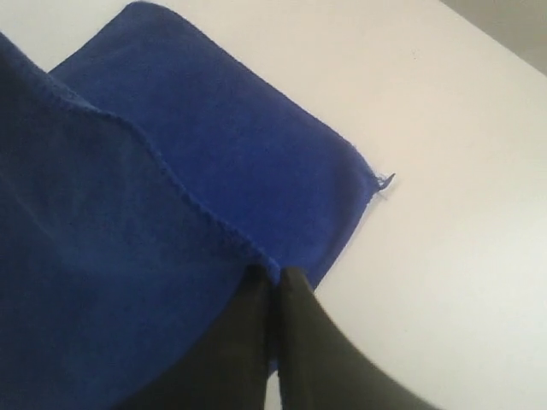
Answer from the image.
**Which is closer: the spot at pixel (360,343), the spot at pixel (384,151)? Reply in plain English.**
Looks like the spot at pixel (360,343).

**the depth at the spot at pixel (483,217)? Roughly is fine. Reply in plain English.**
I'd estimate 393 millimeters.

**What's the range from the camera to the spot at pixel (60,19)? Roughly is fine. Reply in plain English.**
It's 389 millimeters away.

